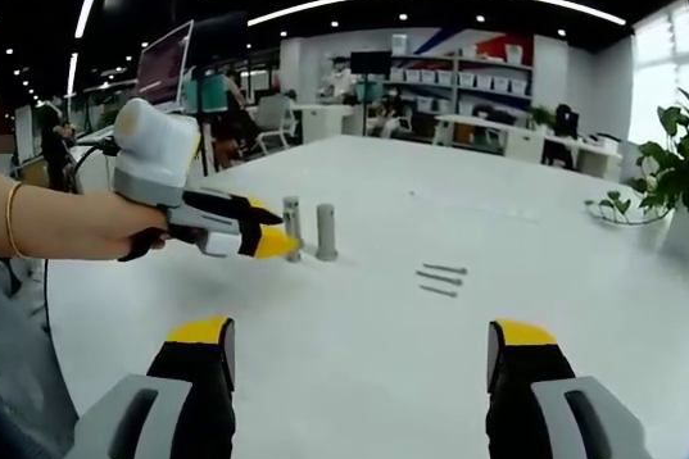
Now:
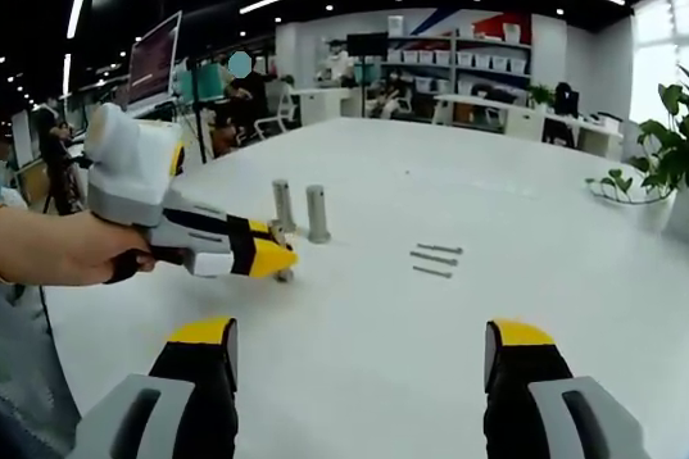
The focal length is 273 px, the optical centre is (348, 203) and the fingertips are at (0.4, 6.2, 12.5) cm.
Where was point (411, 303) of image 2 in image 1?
[417, 320]
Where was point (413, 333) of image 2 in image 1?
[419, 349]
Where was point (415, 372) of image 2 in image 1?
[420, 386]
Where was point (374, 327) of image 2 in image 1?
[381, 342]
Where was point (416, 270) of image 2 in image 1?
[421, 288]
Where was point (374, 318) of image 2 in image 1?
[381, 333]
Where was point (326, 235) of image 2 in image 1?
[334, 253]
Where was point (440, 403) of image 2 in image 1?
[443, 415]
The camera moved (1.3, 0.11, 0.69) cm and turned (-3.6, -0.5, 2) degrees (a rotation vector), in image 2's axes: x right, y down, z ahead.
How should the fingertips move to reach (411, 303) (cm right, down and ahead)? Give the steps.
Match in image 1: (417, 320)
Lens distortion: too large to triangulate
Estimated depth ≈ 22.0 cm
Right of the camera ≈ 5.4 cm
Down from the camera ≈ 8.7 cm
Offset = (right, down, depth) - fingertips = (5.4, 8.7, 22.0) - (0.4, 6.2, 12.5) = (5.0, 2.5, 9.5) cm
If I closed now, would that point be between the fingertips? no
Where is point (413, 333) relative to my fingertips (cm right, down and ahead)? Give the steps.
Match in image 1: (419, 349)
Lens distortion: too large to triangulate
Estimated depth ≈ 19.0 cm
Right of the camera ≈ 5.1 cm
Down from the camera ≈ 10.2 cm
Offset = (right, down, depth) - fingertips = (5.1, 10.2, 19.0) - (0.4, 6.2, 12.5) = (4.7, 4.0, 6.5) cm
If I closed now, would that point be between the fingertips? no
